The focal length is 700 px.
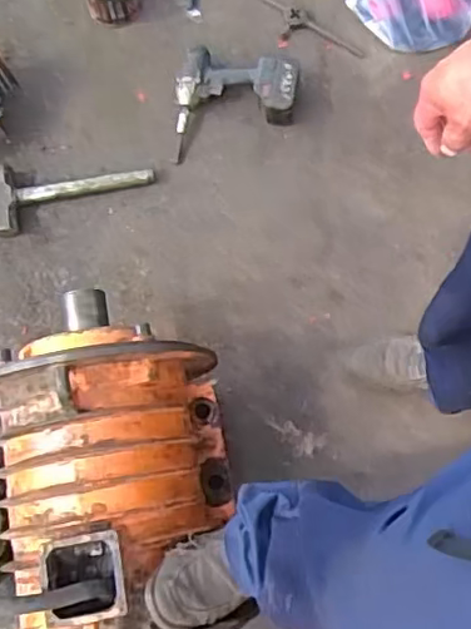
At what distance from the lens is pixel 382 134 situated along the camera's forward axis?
144.5cm

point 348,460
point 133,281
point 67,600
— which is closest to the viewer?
point 67,600

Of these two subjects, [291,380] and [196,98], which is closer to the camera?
[291,380]

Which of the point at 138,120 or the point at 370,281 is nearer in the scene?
the point at 370,281

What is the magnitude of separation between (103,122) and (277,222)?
45.7 centimetres

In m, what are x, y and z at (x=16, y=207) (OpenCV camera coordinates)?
(-0.452, -0.222, 1.448)

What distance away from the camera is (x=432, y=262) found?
1378 millimetres

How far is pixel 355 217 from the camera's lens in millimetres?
1419

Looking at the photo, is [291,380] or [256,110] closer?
[291,380]

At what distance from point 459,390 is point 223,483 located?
1.502ft

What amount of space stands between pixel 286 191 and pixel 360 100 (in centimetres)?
25.7

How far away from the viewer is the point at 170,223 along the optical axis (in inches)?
57.23

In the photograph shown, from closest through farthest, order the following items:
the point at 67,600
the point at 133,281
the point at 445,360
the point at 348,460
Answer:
1. the point at 67,600
2. the point at 445,360
3. the point at 348,460
4. the point at 133,281

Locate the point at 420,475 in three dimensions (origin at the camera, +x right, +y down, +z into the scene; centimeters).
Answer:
(33.0, 28.7, 126.3)

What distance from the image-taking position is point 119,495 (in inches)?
37.56

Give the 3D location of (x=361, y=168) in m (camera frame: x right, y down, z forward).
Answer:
(0.258, -0.300, 1.437)

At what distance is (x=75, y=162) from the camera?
1.525 meters

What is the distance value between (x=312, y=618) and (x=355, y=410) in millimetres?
685

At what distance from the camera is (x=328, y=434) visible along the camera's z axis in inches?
50.63

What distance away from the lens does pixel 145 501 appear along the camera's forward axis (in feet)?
3.161

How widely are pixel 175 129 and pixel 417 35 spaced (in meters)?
0.583

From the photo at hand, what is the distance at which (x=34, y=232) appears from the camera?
145.6 centimetres

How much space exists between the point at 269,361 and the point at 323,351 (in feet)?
0.345
